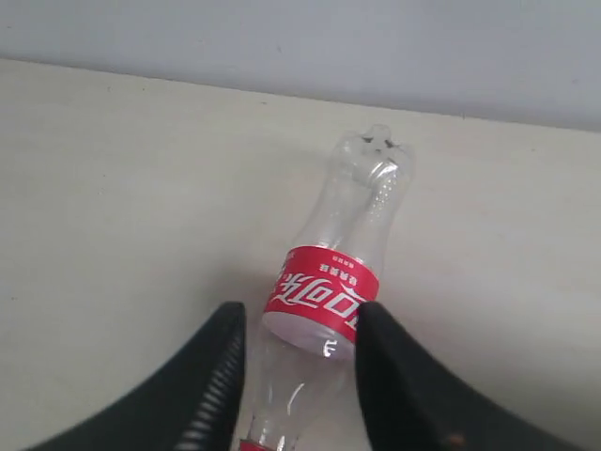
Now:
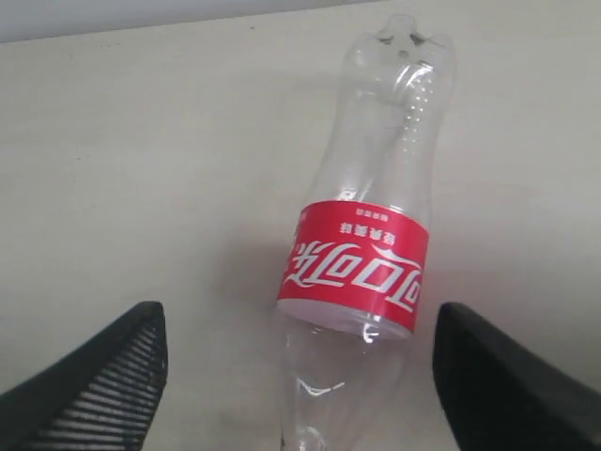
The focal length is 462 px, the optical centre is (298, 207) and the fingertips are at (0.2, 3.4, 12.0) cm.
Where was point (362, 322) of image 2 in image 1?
[326, 338]
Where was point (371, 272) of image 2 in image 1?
[337, 302]
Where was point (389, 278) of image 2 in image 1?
[349, 308]
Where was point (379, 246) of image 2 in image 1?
[345, 285]
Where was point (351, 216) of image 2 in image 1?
[328, 260]
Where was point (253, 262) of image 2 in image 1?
[240, 286]
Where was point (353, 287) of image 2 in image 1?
[324, 310]
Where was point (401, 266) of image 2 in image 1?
[358, 302]
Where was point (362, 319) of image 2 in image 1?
[326, 335]
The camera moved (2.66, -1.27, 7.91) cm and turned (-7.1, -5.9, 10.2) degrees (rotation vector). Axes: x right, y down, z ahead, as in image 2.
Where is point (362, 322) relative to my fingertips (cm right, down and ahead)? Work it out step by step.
In image 1: (326, 338)
Lens distortion: small
With the camera's turn undone = (326, 338) rotated by (7.1, 5.9, -10.2) degrees = (390, 268)
Parallax in y = 268 − 322 = -54 px
Pixels from centre = 268 − 207 = 61 px
Depth = (focal length × move down − pixels from centre × move ahead) ÷ parallax = (462 × (-1.27) − 61 × 7.91) ÷ (-54) = (-586.74 − 482.51) ÷ (-54) = -1069.25 ÷ (-54) = 19.8 cm
Right of the camera = (x − centre x) × depth ÷ focal length = (362 − 298) × 19.8 ÷ 462 = 2.7 cm
Down from the camera = (y − centre y) × depth ÷ focal length = (322 − 207) × 19.8 ÷ 462 = 4.9 cm
Offset = (right, down, depth) − fingertips = (2.7, 4.9, 19.8) − (0.2, 3.4, 12.0) = (2.5, 1.5, 7.8) cm
Between the fingers? no
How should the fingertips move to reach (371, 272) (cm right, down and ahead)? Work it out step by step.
In image 1: (337, 302)
Lens distortion: small
With the camera's turn undone = (337, 302) rotated by (7.1, 5.9, -10.2) degrees = (395, 232)
Parallax in y = 232 − 272 = -40 px
Pixels from centre = 232 − 207 = 25 px
Depth = (focal length × move down − pixels from centre × move ahead) ÷ parallax = (462 × (-1.27) − 25 × 7.91) ÷ (-40) = (-586.74 − 197.75) ÷ (-40) = -784.49 ÷ (-40) = 19.6 cm
Right of the camera = (x − centre x) × depth ÷ focal length = (371 − 298) × 19.6 ÷ 462 = 3.1 cm
Down from the camera = (y − centre y) × depth ÷ focal length = (272 − 207) × 19.6 ÷ 462 = 2.8 cm
Offset = (right, down, depth) − fingertips = (3.1, 2.8, 19.6) − (0.2, 3.4, 12.0) = (2.9, -0.6, 7.6) cm
Between the fingers? no
